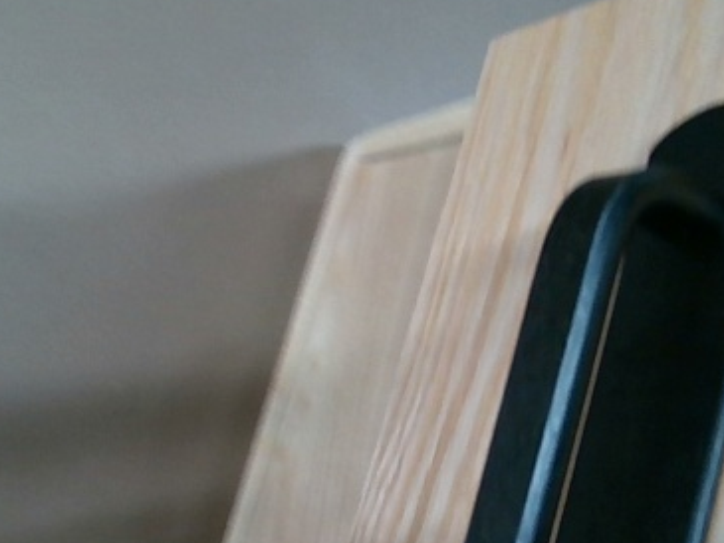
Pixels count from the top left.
Okay, the spot at pixel (104, 121) versus the spot at pixel (631, 442): which one's closer to the camera? The spot at pixel (631, 442) is nearer the lens.
Estimate depth: the spot at pixel (482, 276). Use cm. I'd say 20.3 cm.
What's the camera's distance to the spot at pixel (481, 498)? Use cm. Around 12.7 cm.
distance from camera to the spot at pixel (510, 274)? Use cm. Roughly 19.6 cm from the viewpoint.
Distance of the spot at pixel (572, 143) from the lens? Use cm. About 19.6 cm.
How far away from the viewer does the spot at pixel (241, 327) sit? Use cm. Roughly 37.2 cm.
